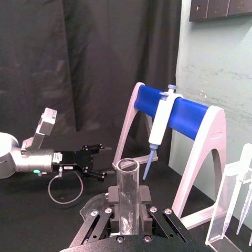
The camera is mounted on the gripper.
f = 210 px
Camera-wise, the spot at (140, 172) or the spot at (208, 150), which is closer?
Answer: The spot at (208, 150), I think.
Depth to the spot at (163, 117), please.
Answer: Maybe 464 millimeters.
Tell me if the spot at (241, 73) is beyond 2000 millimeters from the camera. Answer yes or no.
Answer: no
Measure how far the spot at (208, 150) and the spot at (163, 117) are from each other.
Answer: About 117 millimeters apart.
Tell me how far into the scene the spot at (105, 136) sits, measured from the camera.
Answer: About 913 millimeters.
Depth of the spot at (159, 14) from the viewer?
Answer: It's about 876 millimeters away.
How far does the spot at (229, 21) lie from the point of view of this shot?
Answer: Looks like 742 millimeters.
